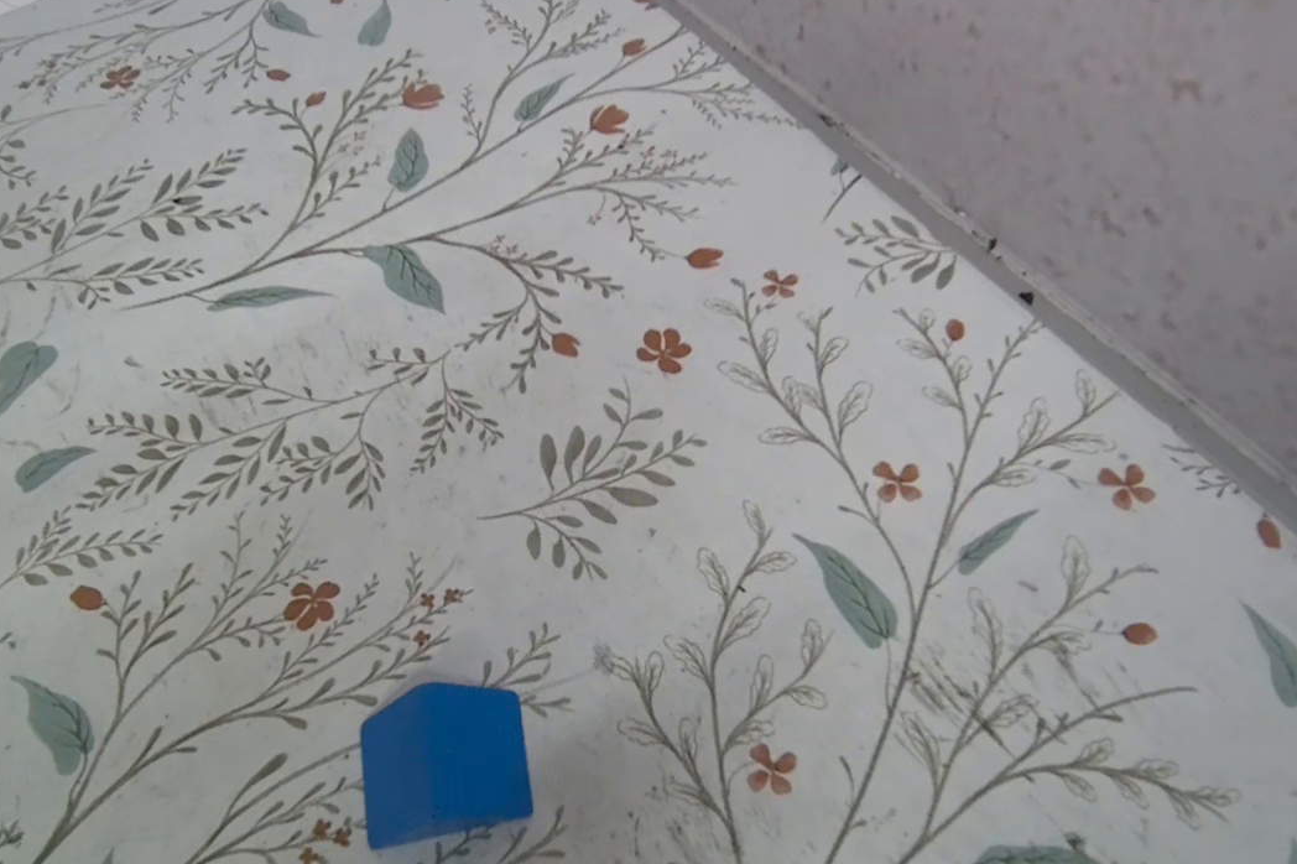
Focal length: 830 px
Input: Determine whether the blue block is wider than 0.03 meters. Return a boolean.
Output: true
